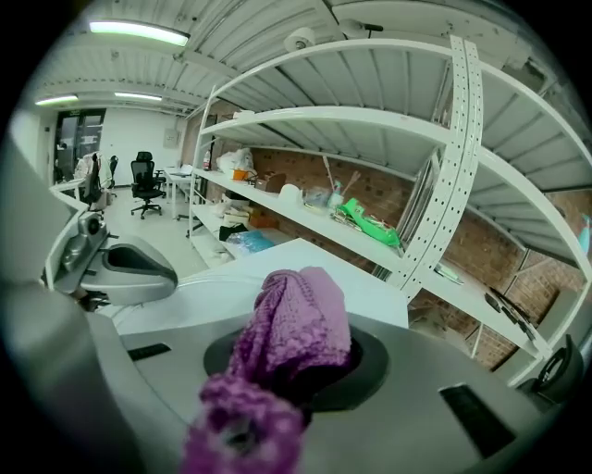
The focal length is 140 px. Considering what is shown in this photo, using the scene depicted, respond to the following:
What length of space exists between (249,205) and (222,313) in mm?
1625

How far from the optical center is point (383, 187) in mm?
899

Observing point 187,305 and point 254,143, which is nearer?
point 187,305

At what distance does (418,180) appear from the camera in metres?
0.683

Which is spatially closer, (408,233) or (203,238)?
(408,233)

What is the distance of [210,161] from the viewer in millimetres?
1278

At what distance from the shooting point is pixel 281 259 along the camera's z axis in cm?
26.6

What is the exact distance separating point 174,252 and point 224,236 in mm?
1110

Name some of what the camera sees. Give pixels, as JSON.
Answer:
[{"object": "cloth", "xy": [295, 324]}]

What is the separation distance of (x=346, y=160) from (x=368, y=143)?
1.221 ft

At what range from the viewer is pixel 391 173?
2.750ft

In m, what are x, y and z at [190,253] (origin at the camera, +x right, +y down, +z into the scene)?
(-1.363, 0.187, 1.493)

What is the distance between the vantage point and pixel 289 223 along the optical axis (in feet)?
4.781

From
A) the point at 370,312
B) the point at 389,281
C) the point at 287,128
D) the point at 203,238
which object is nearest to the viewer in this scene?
the point at 370,312

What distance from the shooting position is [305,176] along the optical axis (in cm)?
124.5

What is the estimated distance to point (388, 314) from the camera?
0.191 metres

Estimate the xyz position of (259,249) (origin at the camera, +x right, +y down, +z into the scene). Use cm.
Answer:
(-27.0, 7.7, 94.2)

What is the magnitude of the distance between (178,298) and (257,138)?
1.413m
